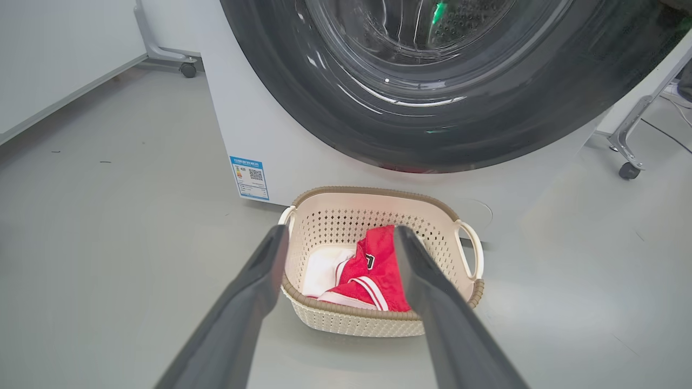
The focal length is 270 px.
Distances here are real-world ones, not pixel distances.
Query: Please compute the straight-line distance between the point at (627,235) and the point at (98,15).
Result: 162.0 centimeters
Query: distance camera the point at (178,270)
Result: 42.2 centimeters
Query: Given the point at (618,374) and the point at (469,125), return the one closer to the camera.
Result: The point at (469,125)
Query: What's the depth of the point at (627,235) in this frame?
Result: 68.5 centimeters
Query: How far do you reckon the point at (600,360) is from the point at (469,125)?
Result: 48.7 centimeters
